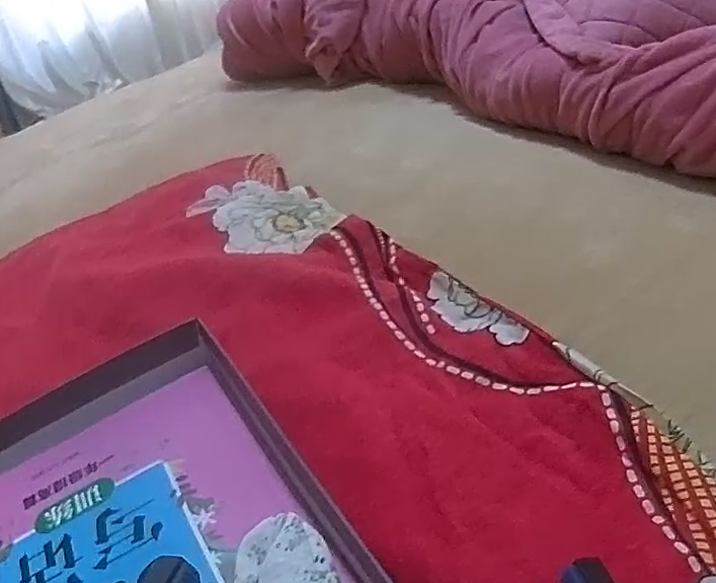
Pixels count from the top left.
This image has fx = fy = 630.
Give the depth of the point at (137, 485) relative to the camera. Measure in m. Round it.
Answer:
0.30
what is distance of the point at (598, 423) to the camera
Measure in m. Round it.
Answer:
0.26
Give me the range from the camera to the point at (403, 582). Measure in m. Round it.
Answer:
0.21
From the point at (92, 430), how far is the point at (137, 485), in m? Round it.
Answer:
0.06
